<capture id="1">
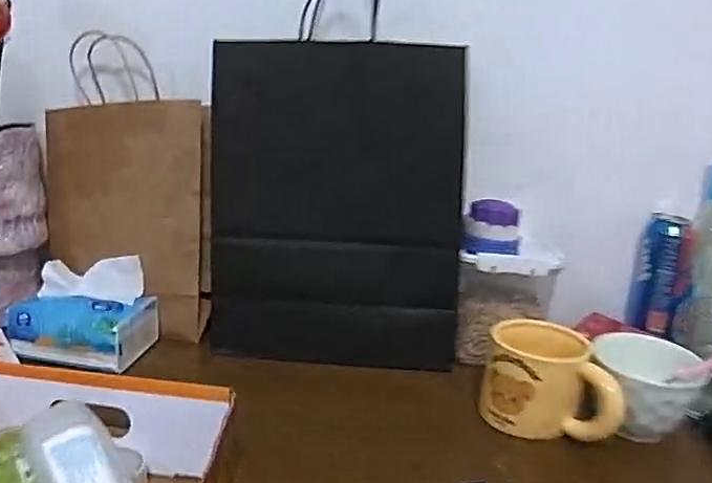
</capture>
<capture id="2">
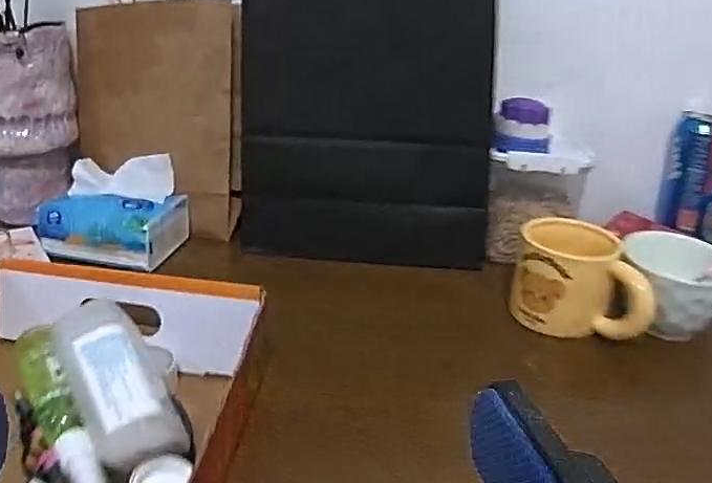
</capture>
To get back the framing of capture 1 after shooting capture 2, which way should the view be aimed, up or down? up
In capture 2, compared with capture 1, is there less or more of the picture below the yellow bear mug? more
